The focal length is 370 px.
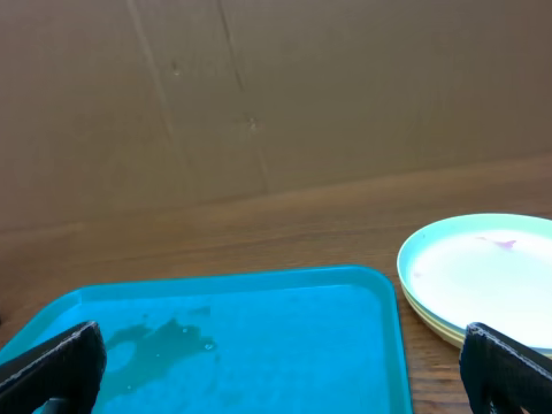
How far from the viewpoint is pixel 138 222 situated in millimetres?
681

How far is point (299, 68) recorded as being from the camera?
1.846 ft

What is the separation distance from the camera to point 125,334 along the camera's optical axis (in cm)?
39.9

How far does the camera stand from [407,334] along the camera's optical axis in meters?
0.316

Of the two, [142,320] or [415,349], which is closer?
[415,349]

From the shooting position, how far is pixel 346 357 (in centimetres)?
30.7

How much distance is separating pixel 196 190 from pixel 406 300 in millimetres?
447

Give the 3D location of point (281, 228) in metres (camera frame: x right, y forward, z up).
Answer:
(0.008, 0.537, -0.031)

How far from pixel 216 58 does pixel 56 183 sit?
1.368ft

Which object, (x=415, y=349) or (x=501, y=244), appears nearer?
(x=415, y=349)

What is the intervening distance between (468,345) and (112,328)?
407 millimetres

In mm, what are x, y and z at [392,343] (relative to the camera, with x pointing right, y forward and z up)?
(95, 302, -111)

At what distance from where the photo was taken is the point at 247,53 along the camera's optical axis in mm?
566

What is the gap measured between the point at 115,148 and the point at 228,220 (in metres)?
0.260

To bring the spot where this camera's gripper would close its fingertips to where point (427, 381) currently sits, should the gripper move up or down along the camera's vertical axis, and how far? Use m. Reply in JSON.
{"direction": "down", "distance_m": 0.094}

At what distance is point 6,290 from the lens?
56.3 centimetres

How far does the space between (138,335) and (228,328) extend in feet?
0.330

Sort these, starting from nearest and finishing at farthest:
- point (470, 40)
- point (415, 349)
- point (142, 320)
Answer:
point (415, 349) < point (142, 320) < point (470, 40)

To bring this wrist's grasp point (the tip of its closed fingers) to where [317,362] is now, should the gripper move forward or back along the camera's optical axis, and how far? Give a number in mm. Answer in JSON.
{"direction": "forward", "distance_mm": 213}

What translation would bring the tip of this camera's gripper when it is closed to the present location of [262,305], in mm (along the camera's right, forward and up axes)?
(-15, 295, -68)

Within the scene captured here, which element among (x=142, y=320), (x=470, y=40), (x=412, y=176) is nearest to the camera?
(x=142, y=320)

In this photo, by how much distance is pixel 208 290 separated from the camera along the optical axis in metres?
0.430

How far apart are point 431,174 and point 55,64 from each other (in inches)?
25.34

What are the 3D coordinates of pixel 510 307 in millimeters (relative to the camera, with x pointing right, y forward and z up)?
(194, 305, -84)

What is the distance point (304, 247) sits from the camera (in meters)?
0.476

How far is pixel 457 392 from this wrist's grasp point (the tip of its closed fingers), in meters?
0.229

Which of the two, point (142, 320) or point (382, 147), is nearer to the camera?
point (142, 320)
